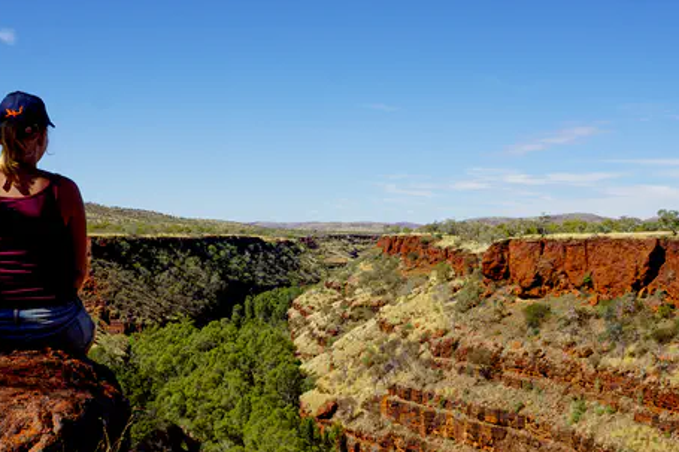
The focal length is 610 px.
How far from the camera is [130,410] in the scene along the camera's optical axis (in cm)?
413

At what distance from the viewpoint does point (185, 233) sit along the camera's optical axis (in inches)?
2919

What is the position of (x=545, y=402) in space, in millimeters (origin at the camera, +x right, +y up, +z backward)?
(8247, -7112, -24842)

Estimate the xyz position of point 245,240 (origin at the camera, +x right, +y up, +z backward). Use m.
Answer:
(-12.21, -2.02, -78.73)

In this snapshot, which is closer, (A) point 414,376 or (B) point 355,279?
(A) point 414,376

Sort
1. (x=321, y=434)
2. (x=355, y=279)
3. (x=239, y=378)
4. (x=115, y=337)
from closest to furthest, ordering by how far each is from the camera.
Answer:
(x=321, y=434) < (x=239, y=378) < (x=115, y=337) < (x=355, y=279)

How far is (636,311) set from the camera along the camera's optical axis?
2613 centimetres

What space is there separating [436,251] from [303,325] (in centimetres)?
1224

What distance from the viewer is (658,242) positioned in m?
26.7

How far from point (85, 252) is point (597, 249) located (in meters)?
28.7

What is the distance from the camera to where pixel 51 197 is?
372 centimetres

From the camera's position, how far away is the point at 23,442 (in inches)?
123

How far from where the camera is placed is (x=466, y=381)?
28447mm

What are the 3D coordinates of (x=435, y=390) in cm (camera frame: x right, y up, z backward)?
(439, -763, -2838)

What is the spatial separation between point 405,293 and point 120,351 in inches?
755

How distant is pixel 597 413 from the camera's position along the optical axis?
75.3 feet

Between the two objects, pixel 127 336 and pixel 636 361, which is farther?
pixel 127 336

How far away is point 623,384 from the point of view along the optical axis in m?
23.0

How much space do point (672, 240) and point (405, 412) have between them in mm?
13583

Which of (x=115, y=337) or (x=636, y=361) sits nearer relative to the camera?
(x=636, y=361)

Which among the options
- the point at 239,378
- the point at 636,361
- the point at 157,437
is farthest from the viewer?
the point at 239,378

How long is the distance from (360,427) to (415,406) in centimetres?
307

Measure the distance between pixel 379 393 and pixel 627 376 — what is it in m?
11.8
